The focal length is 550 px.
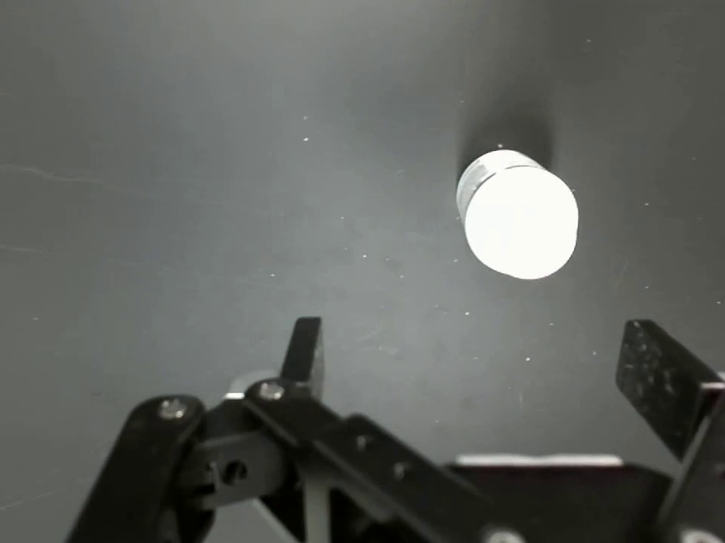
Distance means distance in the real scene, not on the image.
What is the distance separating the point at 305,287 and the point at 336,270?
0.085ft

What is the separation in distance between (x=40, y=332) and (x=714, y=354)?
486 millimetres

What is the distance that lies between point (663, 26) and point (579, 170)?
90mm

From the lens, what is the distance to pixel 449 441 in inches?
16.67

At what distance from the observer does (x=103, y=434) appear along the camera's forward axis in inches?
17.49

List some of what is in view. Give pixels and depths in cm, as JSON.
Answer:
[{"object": "bottle", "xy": [520, 222], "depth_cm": 27.8}]

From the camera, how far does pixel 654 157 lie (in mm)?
339

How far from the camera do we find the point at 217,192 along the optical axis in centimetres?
36.8

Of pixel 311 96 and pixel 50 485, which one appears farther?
pixel 50 485

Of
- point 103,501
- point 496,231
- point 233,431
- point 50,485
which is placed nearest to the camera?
point 103,501

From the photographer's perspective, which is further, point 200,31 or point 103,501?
point 200,31

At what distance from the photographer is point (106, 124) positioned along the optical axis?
1.174 feet

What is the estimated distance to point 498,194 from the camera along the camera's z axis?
28.5 centimetres

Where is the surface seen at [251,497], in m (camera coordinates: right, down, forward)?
(-0.023, 0.047, 0.116)

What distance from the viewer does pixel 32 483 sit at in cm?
46.7

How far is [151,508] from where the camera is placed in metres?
0.08

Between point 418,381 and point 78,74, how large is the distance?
303 millimetres

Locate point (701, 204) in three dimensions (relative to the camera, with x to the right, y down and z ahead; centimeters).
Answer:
(21.4, -4.2, 34.7)
